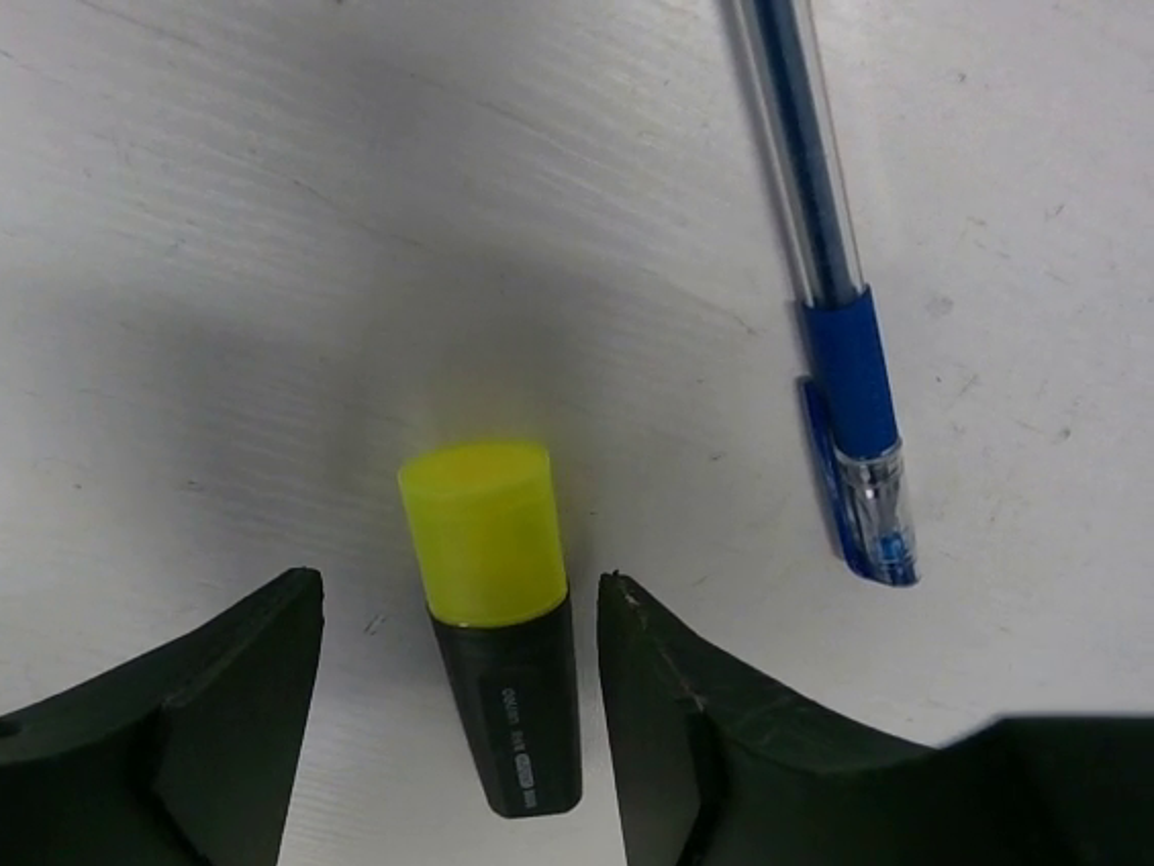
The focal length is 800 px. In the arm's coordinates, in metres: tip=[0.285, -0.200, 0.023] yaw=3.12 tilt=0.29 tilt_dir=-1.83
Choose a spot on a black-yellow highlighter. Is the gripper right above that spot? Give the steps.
Black-yellow highlighter: pixel (481, 499)
Spot straight below the gripper: (456, 588)
Error right in the picture ≈ 0.005 m
Error up in the picture ≈ 0.022 m
Picture right, in the arm's axes = (cos(yaw), sin(yaw)) = (cos(3.12), sin(3.12)) = (-1.000, 0.022)
Picture up, in the arm's axes = (-sin(yaw), cos(yaw)) = (-0.022, -1.000)
Move = error right · picture right + error up · picture up = 0.005 · (-1.000, 0.022) + 0.022 · (-0.022, -1.000) = (-0.005, -0.022) m
New position = tip + move = (0.285, -0.200) + (-0.005, -0.022) = (0.280, -0.222) m
Distance to move = √((-0.005)² + (-0.022)²) = 0.023 m
Lined up (within 0.02 m)? 0.023 ≥ 0.02, so no
